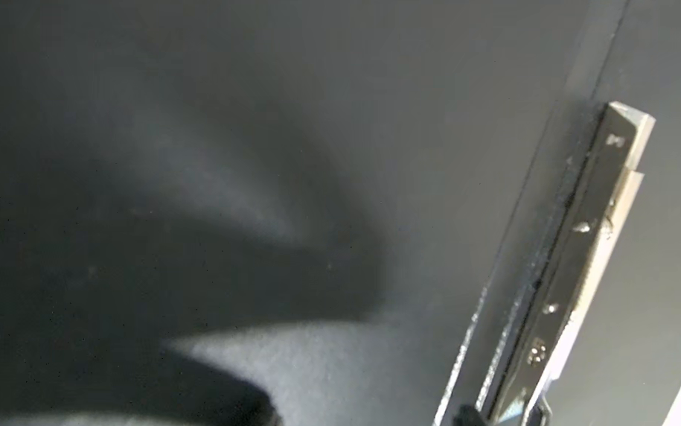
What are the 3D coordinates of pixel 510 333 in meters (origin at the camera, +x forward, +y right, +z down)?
(0.147, 0.050, 0.032)

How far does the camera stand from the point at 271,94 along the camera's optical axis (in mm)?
69

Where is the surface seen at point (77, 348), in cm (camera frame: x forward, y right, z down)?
(7.0, -3.4, 1.6)

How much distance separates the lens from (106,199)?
0.208 ft

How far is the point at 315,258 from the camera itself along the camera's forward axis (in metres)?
0.088

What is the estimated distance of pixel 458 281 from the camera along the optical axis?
0.119 meters

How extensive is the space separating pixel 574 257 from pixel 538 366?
0.119 feet

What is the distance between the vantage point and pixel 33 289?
0.208 ft

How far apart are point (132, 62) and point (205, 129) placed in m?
0.012

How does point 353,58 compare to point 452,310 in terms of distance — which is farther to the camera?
point 452,310

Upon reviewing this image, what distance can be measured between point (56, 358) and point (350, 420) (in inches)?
2.57

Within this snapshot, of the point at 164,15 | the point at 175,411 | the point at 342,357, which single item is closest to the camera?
the point at 164,15

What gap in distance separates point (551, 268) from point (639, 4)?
2.81 inches

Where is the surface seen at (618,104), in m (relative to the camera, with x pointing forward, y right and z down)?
(0.127, 0.075, -0.028)

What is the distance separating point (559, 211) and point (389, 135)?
73 millimetres

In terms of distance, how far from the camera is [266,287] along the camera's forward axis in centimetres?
8.4

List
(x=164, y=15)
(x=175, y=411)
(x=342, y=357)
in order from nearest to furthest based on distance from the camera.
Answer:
1. (x=164, y=15)
2. (x=175, y=411)
3. (x=342, y=357)

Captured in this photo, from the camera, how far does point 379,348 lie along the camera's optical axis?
111 millimetres

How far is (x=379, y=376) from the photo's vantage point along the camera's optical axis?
0.115m

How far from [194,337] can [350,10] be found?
5.1cm

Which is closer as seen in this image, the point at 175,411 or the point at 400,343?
the point at 175,411

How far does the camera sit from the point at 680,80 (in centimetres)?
14.4
